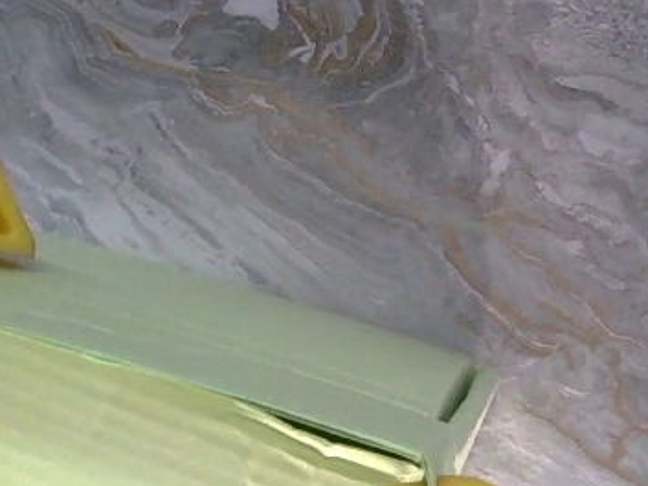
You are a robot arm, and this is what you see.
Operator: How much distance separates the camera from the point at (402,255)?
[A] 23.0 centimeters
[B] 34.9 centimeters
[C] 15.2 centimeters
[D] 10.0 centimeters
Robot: A
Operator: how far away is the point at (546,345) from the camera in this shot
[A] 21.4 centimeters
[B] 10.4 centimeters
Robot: A
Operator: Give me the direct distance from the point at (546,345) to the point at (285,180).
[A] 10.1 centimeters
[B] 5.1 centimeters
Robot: A
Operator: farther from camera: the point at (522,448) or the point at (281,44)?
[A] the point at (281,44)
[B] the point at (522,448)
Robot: A
